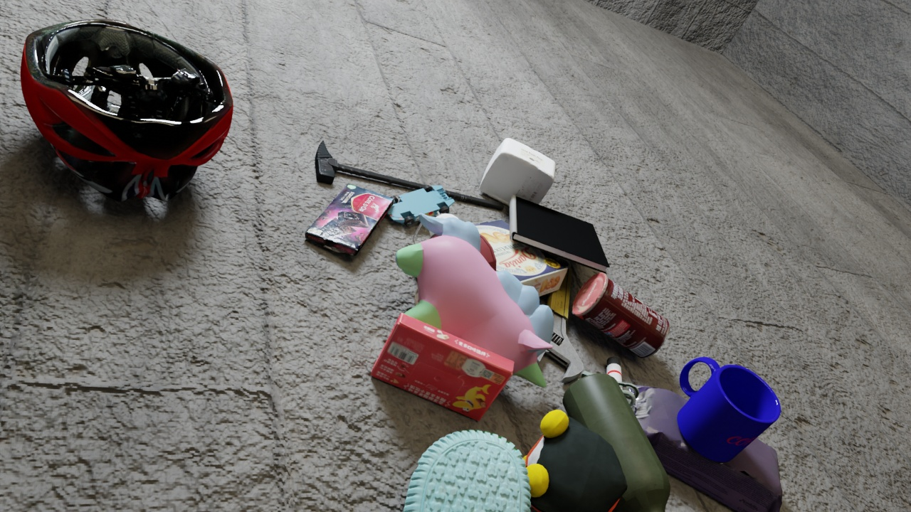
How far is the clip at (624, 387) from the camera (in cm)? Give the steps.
Opposite edges: (583, 371), (636, 403)
True size across the view ≈ 7.8 cm
Apparent size = √((636 - 583)² + (403 - 371)²) = 62 px
Focal length ≈ 650 px
Depth = focal length · true size / apparent size = 650 · 7.8 / 62 = 81.8 cm
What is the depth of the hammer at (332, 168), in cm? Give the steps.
Opposite edges: (317, 147), (502, 210)
True size across the view ≈ 31.4 cm
Apparent size = √((502 - 317)² + (210 - 147)²) = 195 px
Depth = focal length · true size / apparent size = 650 · 31.4 / 195 = 104.7 cm
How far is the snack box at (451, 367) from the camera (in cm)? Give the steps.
Opposite edges: (384, 343), (499, 394)
True size across the view ≈ 13.5 cm
Apparent size = √((499 - 384)² + (394 - 343)²) = 126 px
Depth = focal length · true size / apparent size = 650 · 13.5 / 126 = 69.6 cm
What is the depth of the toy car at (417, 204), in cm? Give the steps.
Opposite edges: (389, 218), (452, 198)
True size across the view ≈ 9.9 cm
Apparent size = √((452 - 389)² + (218 - 198)²) = 66 px
Depth = focal length · true size / apparent size = 650 · 9.9 / 66 = 97.5 cm
